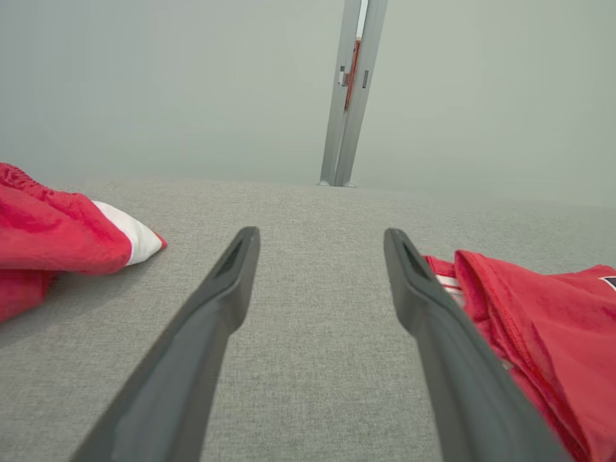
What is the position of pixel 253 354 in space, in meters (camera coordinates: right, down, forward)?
(-0.037, 0.083, 0.213)

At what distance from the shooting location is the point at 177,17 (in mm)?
561

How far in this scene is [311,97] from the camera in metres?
0.666

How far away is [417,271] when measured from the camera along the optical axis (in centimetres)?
8.7

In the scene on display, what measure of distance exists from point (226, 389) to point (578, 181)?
108.4 centimetres

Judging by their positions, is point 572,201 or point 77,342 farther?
point 572,201

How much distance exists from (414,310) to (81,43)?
2.518 ft

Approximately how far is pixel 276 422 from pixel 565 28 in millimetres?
914

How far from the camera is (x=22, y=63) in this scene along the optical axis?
0.573 m

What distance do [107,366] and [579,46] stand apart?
0.999 m

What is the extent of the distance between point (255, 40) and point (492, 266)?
58.6cm

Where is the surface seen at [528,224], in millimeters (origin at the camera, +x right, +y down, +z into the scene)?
(307, -9, 424)

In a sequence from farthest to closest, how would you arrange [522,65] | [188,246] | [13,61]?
1. [522,65]
2. [13,61]
3. [188,246]

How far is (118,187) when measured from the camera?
0.389m

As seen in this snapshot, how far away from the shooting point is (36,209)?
22.0 centimetres

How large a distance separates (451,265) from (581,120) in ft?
2.611

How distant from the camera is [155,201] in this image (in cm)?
36.2

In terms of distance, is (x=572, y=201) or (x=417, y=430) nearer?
(x=417, y=430)

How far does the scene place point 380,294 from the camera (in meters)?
0.270

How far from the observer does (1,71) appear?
0.576m

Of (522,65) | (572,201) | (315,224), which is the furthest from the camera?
(572,201)

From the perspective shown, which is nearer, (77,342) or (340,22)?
(77,342)

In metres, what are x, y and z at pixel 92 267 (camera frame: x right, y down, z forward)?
(-0.150, 0.025, 0.216)
